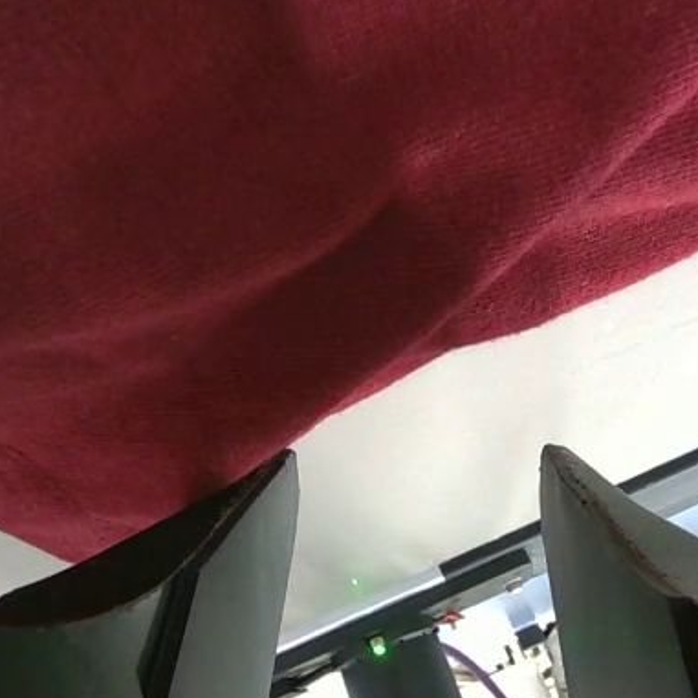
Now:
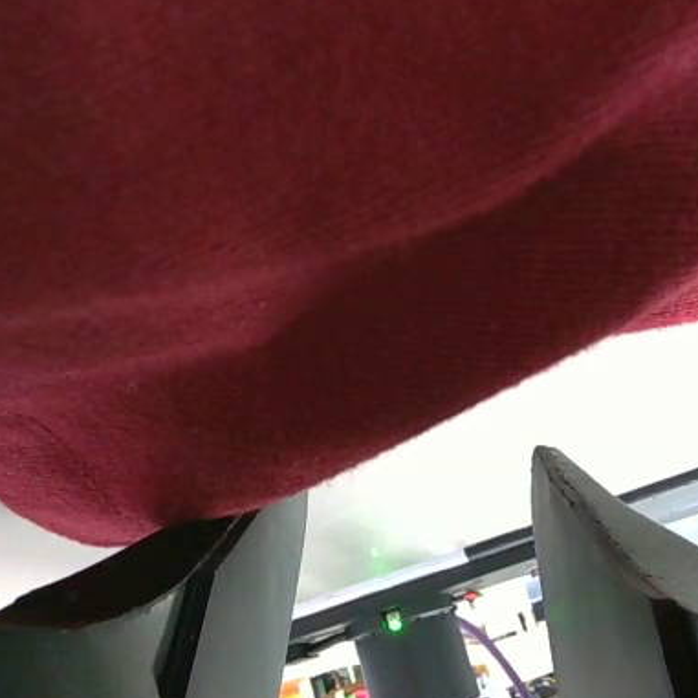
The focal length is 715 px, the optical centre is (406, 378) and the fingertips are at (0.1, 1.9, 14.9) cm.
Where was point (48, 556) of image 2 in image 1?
[35, 570]
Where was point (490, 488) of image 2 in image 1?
[454, 502]
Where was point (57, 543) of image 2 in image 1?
[40, 558]
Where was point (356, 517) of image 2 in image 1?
[330, 533]
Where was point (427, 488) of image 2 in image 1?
[396, 502]
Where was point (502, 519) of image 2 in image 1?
[469, 537]
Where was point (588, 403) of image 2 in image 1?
[545, 406]
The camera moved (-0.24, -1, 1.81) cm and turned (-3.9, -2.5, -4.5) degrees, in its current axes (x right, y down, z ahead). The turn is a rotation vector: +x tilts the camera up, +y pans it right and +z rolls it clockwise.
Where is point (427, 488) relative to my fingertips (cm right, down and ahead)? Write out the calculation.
Match in image 1: (396, 502)
Lens distortion: small
Corrected for the turn = (396, 502) rotated by (3.9, 2.5, 4.5) degrees = (419, 452)
Disparity in y = 452 - 488 = -36 px
Pixels from centre = 452 - 378 = 74 px
Depth = (focal length * move down - pixels from centre * move ahead) / disparity = (715 * (-1) - 74 * 1.81) / (-36) = (-715 - 133.94) / (-36) = -848.94 / (-36) = 23.6 cm
Right of the camera = (x - centre x) * depth / focal length = (427 - 406) * 23.6 / 715 = 0.7 cm
Down from the camera = (y - centre y) * depth / focal length = (488 - 378) * 23.6 / 715 = 3.6 cm
Offset = (right, down, depth) - fingertips = (0.7, 3.6, 23.6) - (0.1, 1.9, 14.9) = (0.6, 1.7, 8.7) cm
Between the fingers? no
